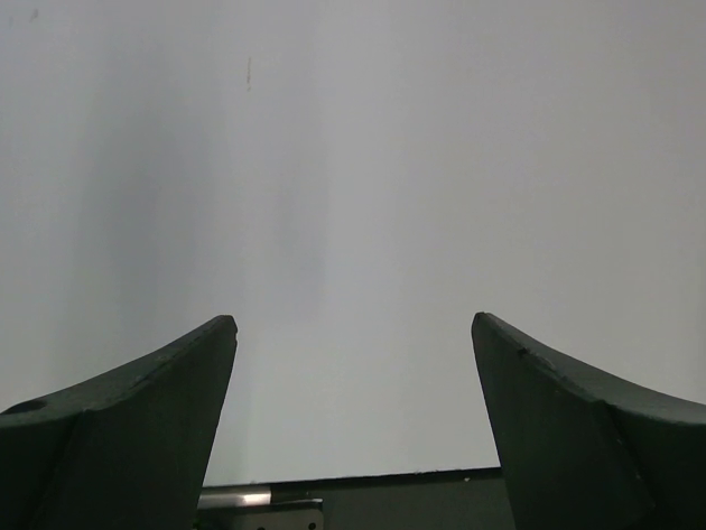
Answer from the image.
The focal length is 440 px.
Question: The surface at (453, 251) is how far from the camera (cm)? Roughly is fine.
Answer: 38

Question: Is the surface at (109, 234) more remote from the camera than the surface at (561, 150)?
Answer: No.

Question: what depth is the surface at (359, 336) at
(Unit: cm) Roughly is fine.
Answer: 36

